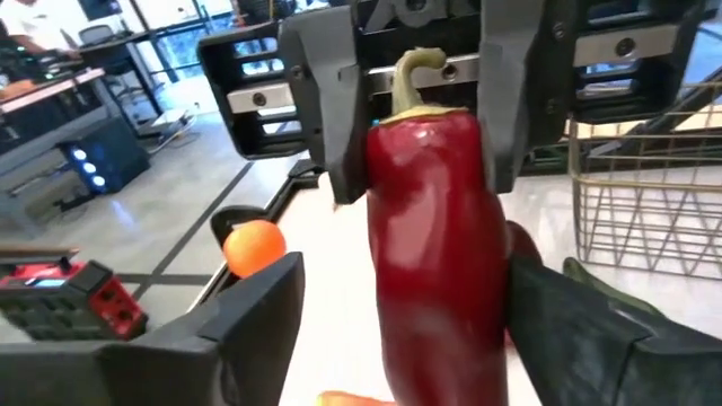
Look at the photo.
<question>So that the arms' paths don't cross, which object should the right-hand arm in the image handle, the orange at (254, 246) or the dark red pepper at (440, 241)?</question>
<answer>the dark red pepper</answer>
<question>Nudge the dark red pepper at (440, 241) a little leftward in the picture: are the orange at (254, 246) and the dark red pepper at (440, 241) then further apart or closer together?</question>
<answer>closer together</answer>
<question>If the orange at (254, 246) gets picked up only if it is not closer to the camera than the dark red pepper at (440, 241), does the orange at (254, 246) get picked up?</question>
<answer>yes</answer>
